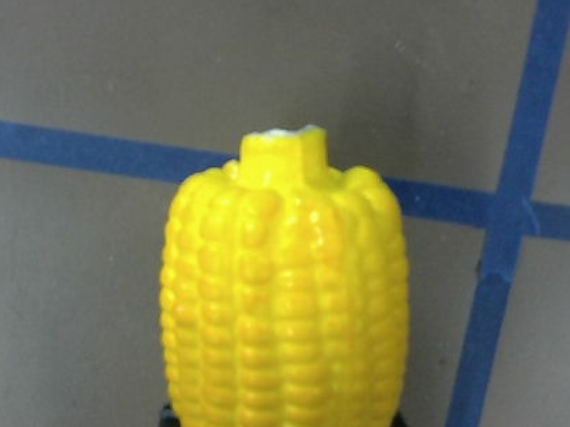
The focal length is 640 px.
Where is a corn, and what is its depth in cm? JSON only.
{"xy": [284, 319], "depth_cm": 11.4}
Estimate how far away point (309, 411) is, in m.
0.12
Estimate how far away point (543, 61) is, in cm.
17.0
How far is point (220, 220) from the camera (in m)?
0.12
